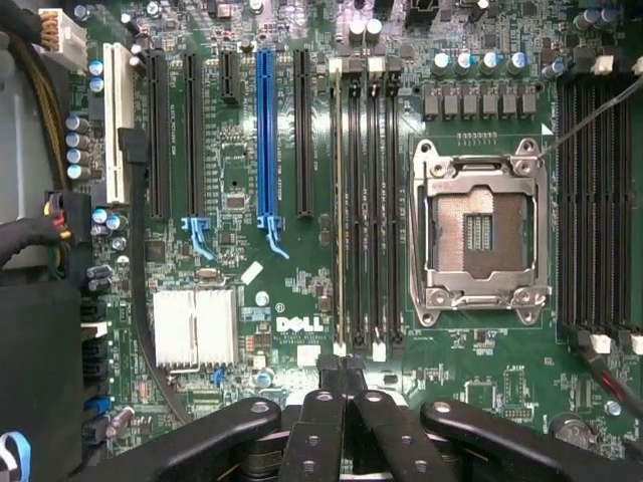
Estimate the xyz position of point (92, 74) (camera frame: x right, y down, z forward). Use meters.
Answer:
(-0.128, -0.096, 0.220)

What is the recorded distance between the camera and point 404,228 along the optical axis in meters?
0.219

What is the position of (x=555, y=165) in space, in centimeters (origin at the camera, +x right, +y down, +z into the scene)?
(13.0, -4.5, 21.7)

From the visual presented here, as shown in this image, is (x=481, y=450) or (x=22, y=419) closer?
(x=481, y=450)

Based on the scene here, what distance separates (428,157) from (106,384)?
8.84 inches

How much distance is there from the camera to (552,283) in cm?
21.8

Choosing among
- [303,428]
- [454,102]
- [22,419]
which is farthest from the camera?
[454,102]

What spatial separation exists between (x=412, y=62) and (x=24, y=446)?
249mm

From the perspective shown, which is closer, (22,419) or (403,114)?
(22,419)

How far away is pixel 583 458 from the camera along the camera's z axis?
0.080m

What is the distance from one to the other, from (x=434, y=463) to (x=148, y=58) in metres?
0.231

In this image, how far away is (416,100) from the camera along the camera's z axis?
8.60 inches

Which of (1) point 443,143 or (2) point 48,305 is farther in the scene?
(1) point 443,143

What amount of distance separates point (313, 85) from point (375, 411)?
178mm

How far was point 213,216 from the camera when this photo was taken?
225 millimetres

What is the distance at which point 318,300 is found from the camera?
223 mm

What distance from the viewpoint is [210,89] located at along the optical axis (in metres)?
0.223

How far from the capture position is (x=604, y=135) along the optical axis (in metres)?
0.212

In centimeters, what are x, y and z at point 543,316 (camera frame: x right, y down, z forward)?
(12.4, 4.0, 21.9)

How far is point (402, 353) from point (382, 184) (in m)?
0.095

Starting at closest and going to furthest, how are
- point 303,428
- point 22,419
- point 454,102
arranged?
point 303,428 < point 22,419 < point 454,102

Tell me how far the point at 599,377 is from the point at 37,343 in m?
0.272

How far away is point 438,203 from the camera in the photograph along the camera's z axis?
0.711 ft
